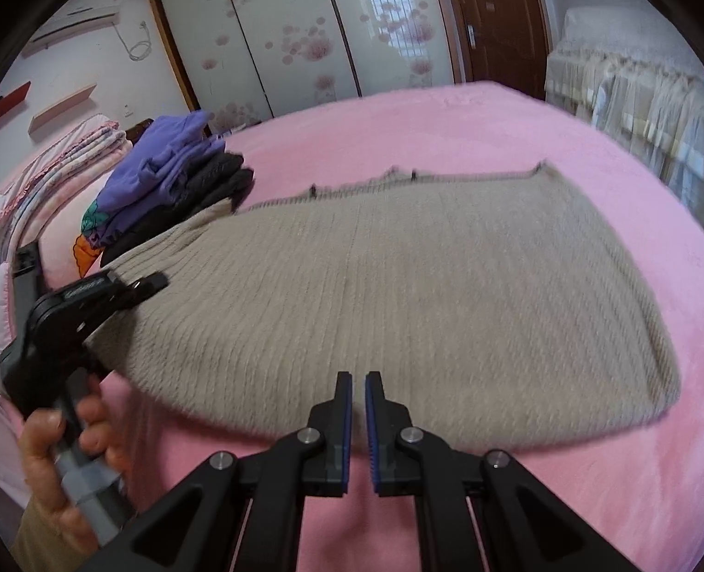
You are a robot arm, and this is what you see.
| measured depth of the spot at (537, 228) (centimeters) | 21.0 |
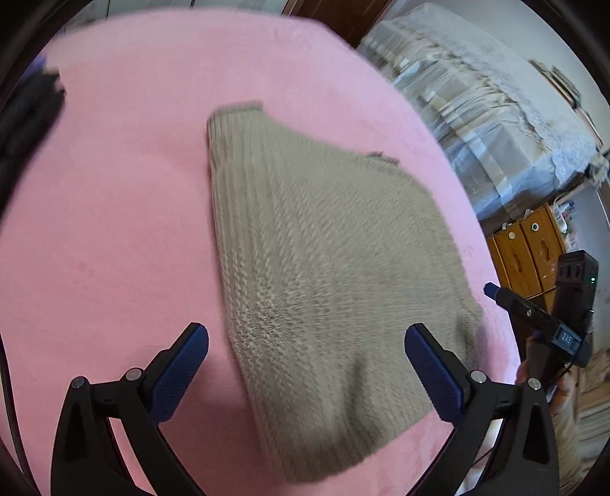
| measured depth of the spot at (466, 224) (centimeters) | 39.0 |
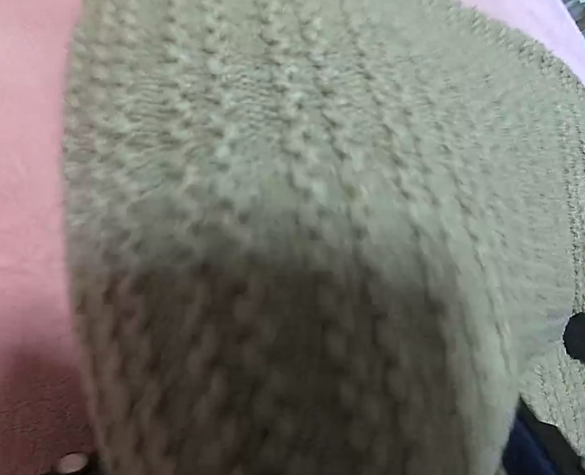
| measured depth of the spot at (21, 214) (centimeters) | 8.5 |
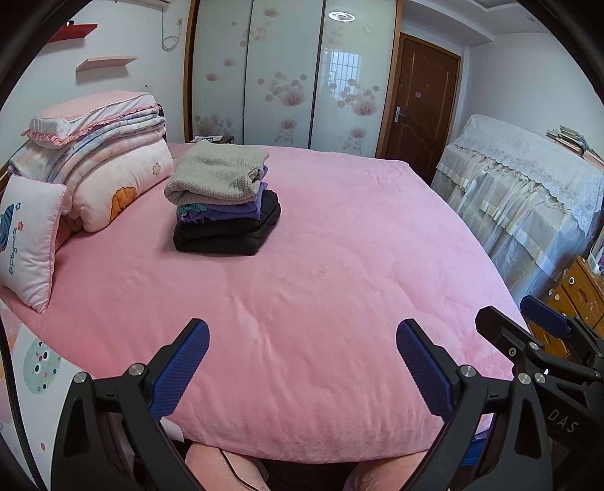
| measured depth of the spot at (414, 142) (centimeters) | 260.4 |
